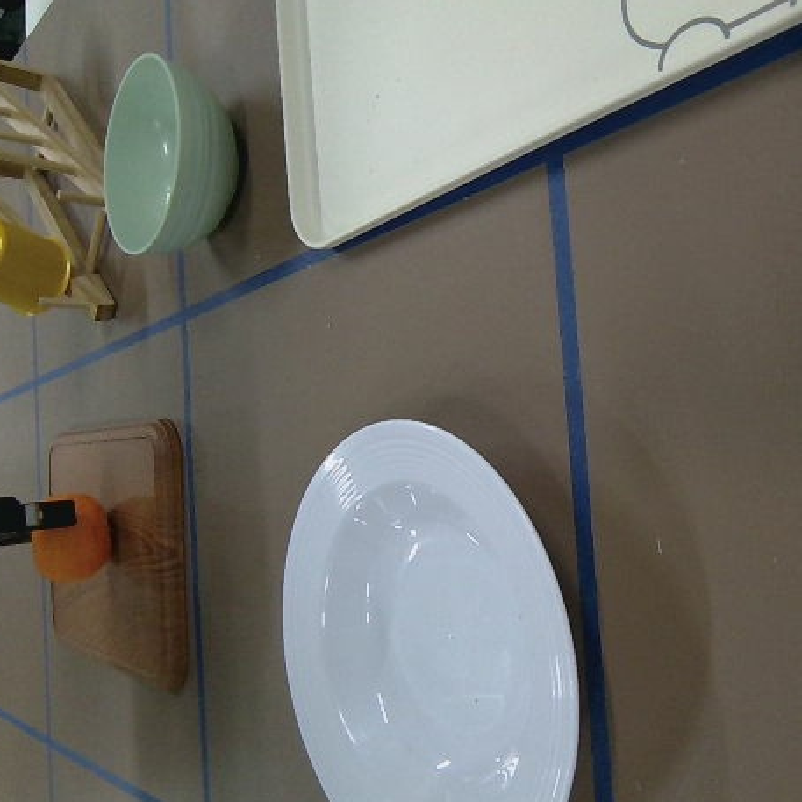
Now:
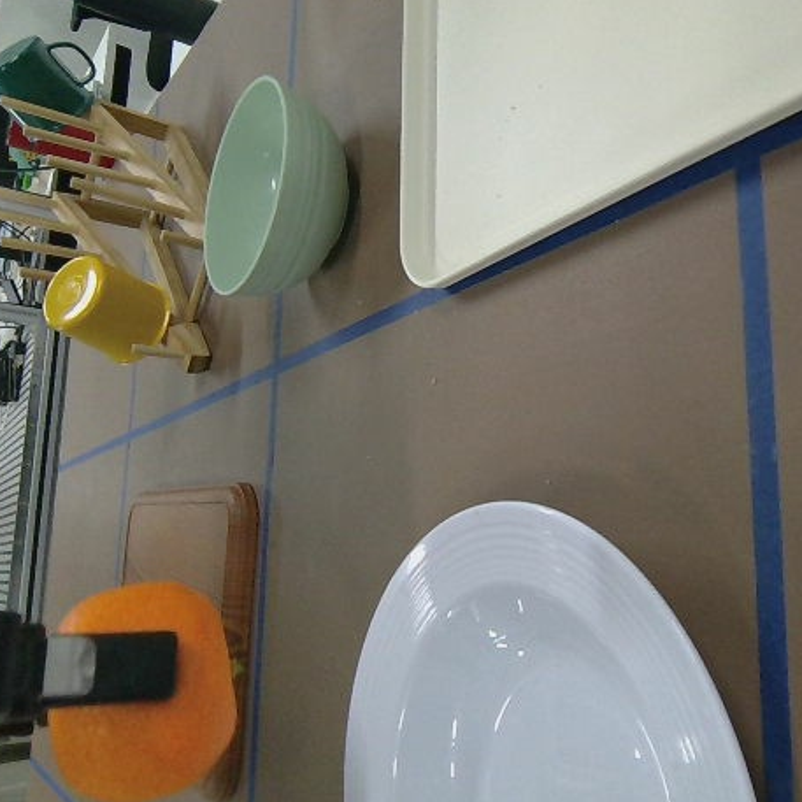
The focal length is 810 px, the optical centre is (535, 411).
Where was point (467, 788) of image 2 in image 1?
[380, 636]
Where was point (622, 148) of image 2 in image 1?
[465, 140]
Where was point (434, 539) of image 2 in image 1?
[341, 452]
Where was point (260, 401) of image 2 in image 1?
[171, 345]
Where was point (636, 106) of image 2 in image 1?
[474, 106]
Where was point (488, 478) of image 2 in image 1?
[380, 402]
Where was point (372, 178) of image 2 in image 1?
[260, 145]
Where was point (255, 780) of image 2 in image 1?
[202, 667]
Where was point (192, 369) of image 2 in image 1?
[99, 317]
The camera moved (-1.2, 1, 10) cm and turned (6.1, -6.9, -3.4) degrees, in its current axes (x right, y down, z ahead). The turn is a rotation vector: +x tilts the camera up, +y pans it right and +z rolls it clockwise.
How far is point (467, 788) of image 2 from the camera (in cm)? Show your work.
Same point in image 1: (380, 636)
Lens distortion: small
Without the rotation = (380, 636) rotated by (-6.1, 6.9, 3.4) degrees = (460, 720)
Disparity in y = 720 − 788 = -68 px
Pixels from centre = 720 − 411 = 309 px
Depth = (focal length × move down − pixels from centre × move ahead) ÷ disparity = (810 × 1 − 309 × 10) ÷ (-68) = (810 − 3090) ÷ (-68) = -2280 ÷ (-68) = 33.5 cm
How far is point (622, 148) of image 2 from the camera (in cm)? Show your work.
Same point in image 1: (465, 140)
Lens distortion: small
Without the rotation = (465, 140) rotated by (-6.1, 6.9, 3.4) degrees = (577, 233)
Disparity in y = 233 − 148 = 85 px
Pixels from centre = 233 − 411 = -178 px
Depth = (focal length × move down − pixels from centre × move ahead) ÷ disparity = (810 × 1 − (-178) × 10) ÷ 85 = (810 − (-1780)) ÷ 85 = 2590 ÷ 85 = 30.5 cm
